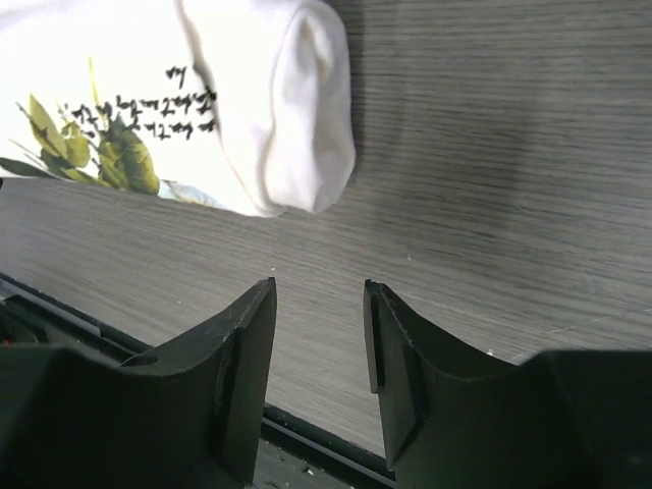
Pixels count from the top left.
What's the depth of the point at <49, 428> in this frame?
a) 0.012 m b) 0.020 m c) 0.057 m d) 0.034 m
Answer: d
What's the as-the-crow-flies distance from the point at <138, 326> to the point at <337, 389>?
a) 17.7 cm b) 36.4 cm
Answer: a
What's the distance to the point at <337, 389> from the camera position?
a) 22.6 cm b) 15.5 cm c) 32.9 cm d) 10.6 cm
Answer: a
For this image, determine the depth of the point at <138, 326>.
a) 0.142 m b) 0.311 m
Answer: b
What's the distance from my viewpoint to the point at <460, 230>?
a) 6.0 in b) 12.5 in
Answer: a
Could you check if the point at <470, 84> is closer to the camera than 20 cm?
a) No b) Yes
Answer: b
